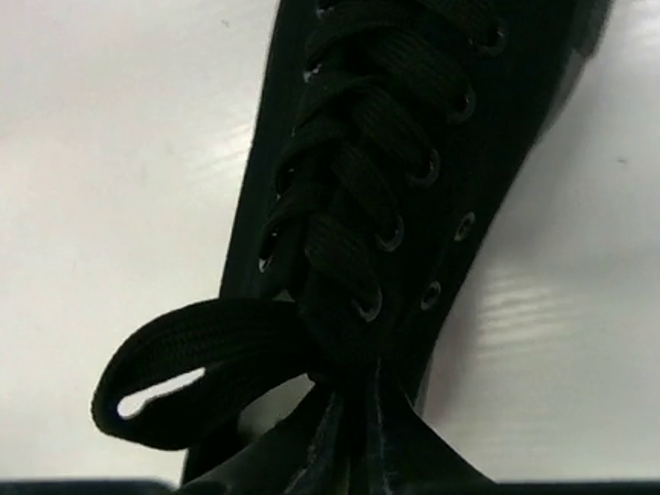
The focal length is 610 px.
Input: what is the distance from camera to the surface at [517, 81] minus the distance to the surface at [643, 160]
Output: -23 mm.
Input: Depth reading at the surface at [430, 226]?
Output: 147 mm.
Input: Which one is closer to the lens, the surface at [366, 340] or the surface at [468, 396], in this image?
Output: The surface at [366, 340].
